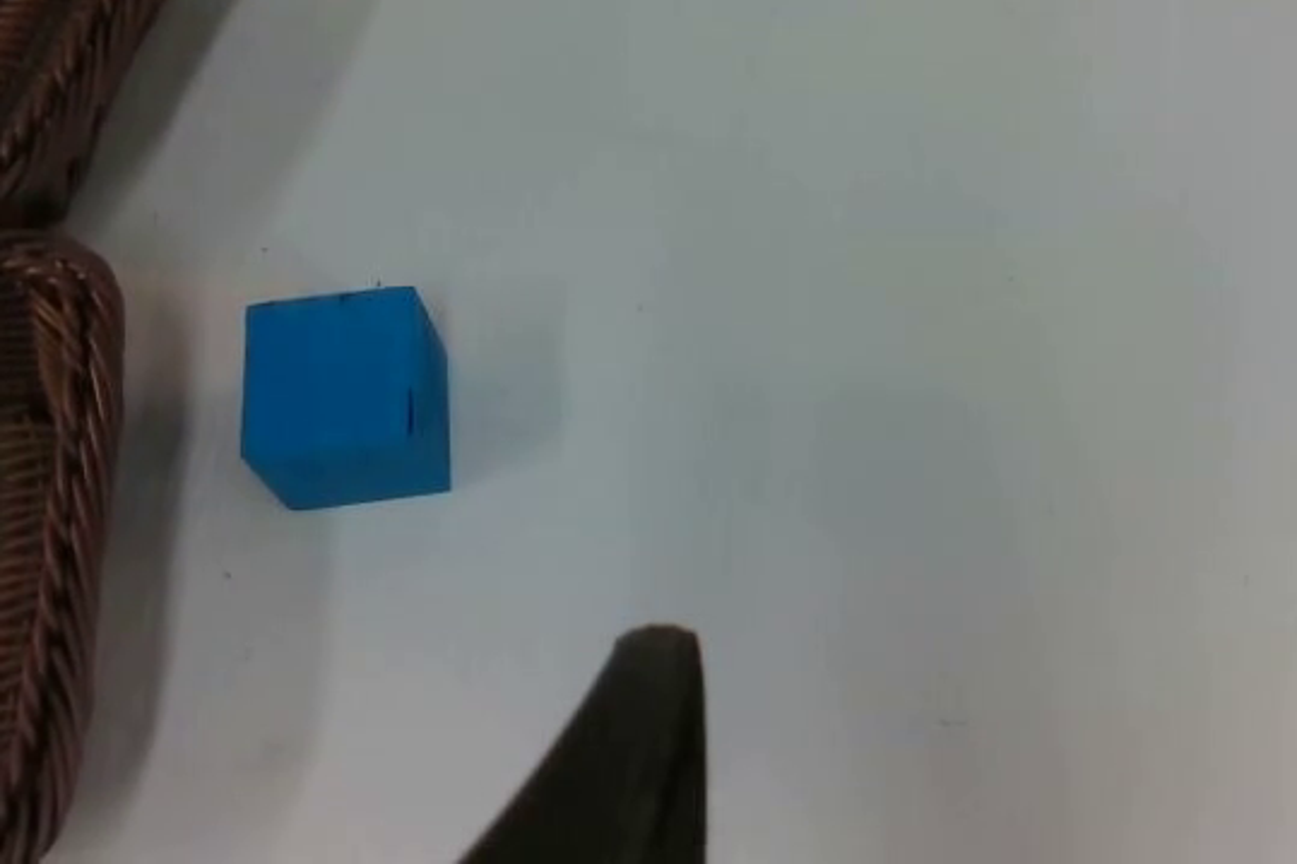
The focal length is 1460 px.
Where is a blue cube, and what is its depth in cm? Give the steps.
Pixel: (345, 412)
Edge pixels: (244, 411), (447, 386)
Size in pixels = sqrt((447 - 244)^2 + (411 - 386)^2) = 205 px
Actual size: about 6.4 cm
Distance from the camera = focal length * actual size / size in pixels = 1460 * 6.4 / 205 = 45.6 cm
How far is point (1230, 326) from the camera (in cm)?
49.1
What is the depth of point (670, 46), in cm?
54.9
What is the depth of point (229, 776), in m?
0.431
